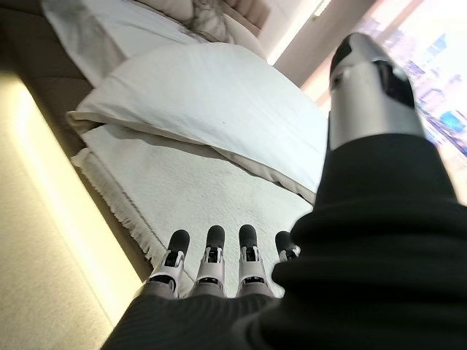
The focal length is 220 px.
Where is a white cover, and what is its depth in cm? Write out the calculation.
Position in the image: (188, 189)
Edges: (150, 258), (210, 148)
Size in the image = √((210 − 150)² + (258 − 148)²) = 125 px
True size ≈ 27.1 cm
Depth = focal length × true size ÷ size in the image = 220 × 27.1 ÷ 125 = 47.7 cm
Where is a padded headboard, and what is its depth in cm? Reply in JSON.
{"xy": [250, 14], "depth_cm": 188.2}
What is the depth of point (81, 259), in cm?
56.3
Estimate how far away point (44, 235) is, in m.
0.55
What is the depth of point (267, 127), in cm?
62.0
